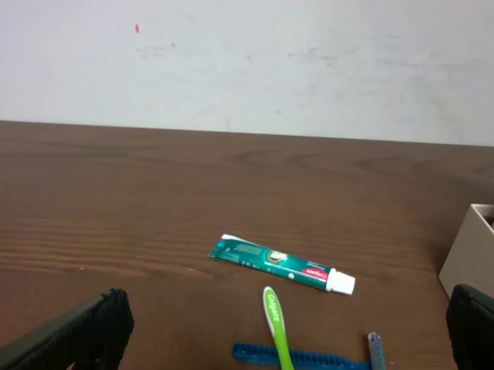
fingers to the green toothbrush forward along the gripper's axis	14 cm
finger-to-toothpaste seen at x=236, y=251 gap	25 cm
